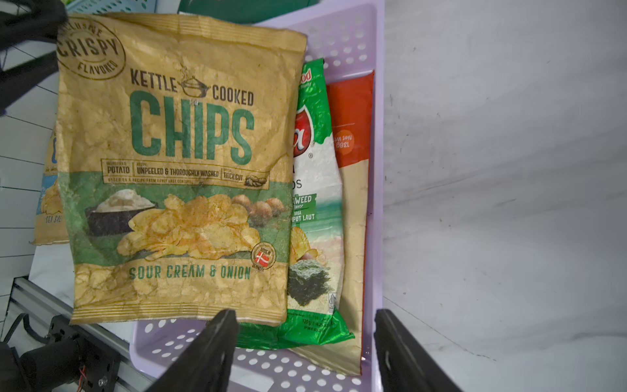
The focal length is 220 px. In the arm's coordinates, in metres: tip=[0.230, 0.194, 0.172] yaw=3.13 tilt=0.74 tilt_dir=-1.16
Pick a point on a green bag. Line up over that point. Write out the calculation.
Green bag: pixel (314, 324)
Where the gripper would land: (353, 278)
Error right in the image ~ -0.037 m
Error up in the image ~ -0.040 m
Image right, in the arm's axes = (cos(yaw), sin(yaw)) = (cos(3.13), sin(3.13)) = (-1.000, 0.012)
Image up, in the arm's axes = (-sin(yaw), cos(yaw)) = (-0.012, -1.000)
Move = error right * image right + error up * image up = -0.037 * (-1.000, 0.012) + (-0.040) * (-0.012, -1.000) = (0.037, 0.040) m
Target = tip + move = (0.230, 0.194) + (0.037, 0.040) = (0.267, 0.234) m
Distance to move = sqrt(0.037**2 + 0.040**2) = 0.054 m
Already lined up (within 0.02 m)? 0.054 >= 0.02, so no
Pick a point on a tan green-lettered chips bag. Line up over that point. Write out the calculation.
Tan green-lettered chips bag: pixel (179, 89)
Where the gripper would land: (353, 278)
Error right in the image ~ -0.131 m
Error up in the image ~ 0.155 m
Image right, in the arm's axes = (cos(yaw), sin(yaw)) = (cos(3.13), sin(3.13)) = (-1.000, 0.012)
Image up, in the arm's axes = (-sin(yaw), cos(yaw)) = (-0.012, -1.000)
Move = error right * image right + error up * image up = -0.131 * (-1.000, 0.012) + 0.155 * (-0.012, -1.000) = (0.129, -0.157) m
Target = tip + move = (0.230, 0.194) + (0.129, -0.157) = (0.359, 0.037) m
Distance to move = sqrt(0.129**2 + (-0.157)**2) = 0.203 m
Already lined up (within 0.02 m)? 0.203 >= 0.02, so no
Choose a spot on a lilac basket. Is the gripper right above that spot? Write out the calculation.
Lilac basket: pixel (340, 25)
Where the gripper would land: (353, 278)
Error right in the image ~ 0.003 m
Error up in the image ~ 0.225 m
Image right, in the arm's axes = (cos(yaw), sin(yaw)) = (cos(3.13), sin(3.13)) = (-1.000, 0.012)
Image up, in the arm's axes = (-sin(yaw), cos(yaw)) = (-0.012, -1.000)
Move = error right * image right + error up * image up = 0.003 * (-1.000, 0.012) + 0.225 * (-0.012, -1.000) = (-0.006, -0.225) m
Target = tip + move = (0.230, 0.194) + (-0.006, -0.225) = (0.224, -0.031) m
Distance to move = sqrt((-0.006)**2 + (-0.225)**2) = 0.225 m
Lined up (within 0.02 m)? 0.225 >= 0.02, so no
